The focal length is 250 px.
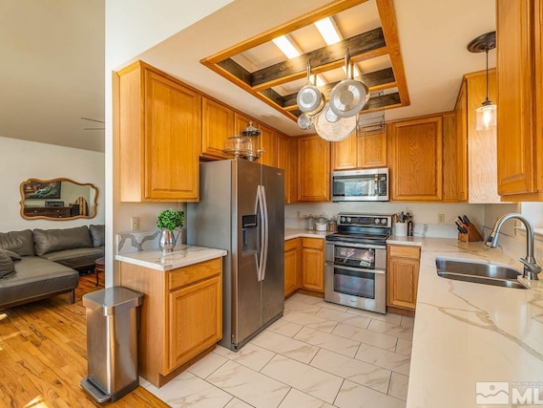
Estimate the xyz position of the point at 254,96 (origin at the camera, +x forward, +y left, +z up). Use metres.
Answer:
(2.41, 0.17, 1.02)

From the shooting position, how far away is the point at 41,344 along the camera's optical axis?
2.32 meters

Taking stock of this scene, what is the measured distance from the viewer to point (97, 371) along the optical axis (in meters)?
1.73

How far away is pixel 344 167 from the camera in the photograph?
11.5 feet

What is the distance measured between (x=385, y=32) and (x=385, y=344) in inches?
97.6

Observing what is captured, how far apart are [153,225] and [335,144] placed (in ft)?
8.46

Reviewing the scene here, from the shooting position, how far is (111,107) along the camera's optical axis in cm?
204

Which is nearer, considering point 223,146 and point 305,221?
point 223,146

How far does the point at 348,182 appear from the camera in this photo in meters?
3.45

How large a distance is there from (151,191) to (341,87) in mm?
1530

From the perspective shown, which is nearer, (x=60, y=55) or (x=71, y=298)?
(x=60, y=55)

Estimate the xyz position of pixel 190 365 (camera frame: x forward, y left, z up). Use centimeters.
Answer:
(201, 66, -130)

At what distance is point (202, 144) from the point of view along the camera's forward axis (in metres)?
2.37

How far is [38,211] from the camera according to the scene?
473cm

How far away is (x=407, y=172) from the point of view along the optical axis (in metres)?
3.14

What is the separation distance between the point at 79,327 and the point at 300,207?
325 cm

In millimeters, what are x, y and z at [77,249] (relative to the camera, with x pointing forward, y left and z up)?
(4660, 3666, -867)

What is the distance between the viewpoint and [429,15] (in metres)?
1.38

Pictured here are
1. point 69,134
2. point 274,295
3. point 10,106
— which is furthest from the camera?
point 69,134

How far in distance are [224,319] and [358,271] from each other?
1.71 meters

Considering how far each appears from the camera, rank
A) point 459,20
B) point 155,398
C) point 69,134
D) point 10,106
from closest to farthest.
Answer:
point 459,20 < point 155,398 < point 10,106 < point 69,134

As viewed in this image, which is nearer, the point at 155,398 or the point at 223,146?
the point at 155,398

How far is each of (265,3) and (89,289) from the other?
173 inches
